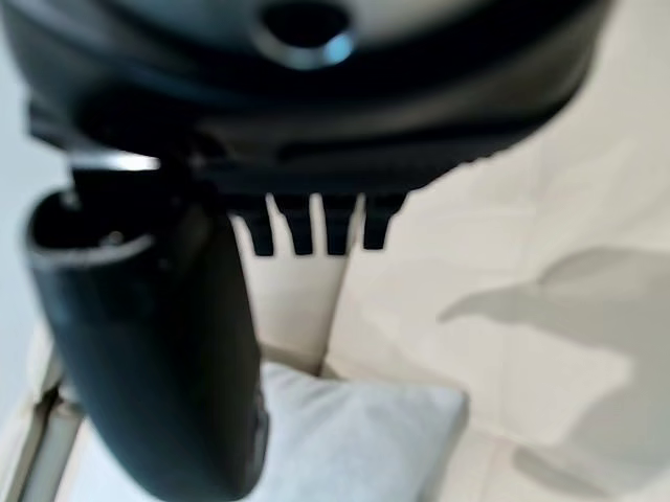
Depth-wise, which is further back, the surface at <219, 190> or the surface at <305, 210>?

The surface at <305, 210>.

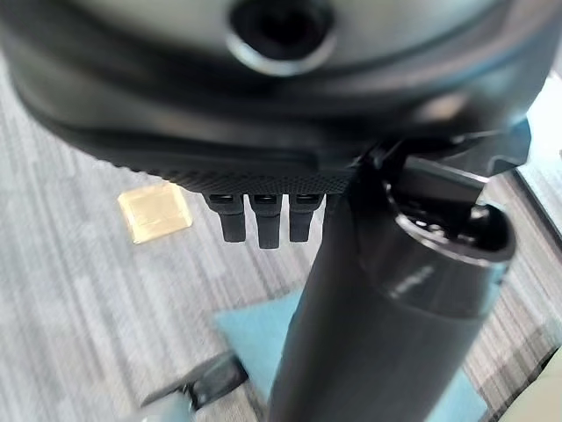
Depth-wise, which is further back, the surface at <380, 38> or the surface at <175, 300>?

The surface at <175, 300>.

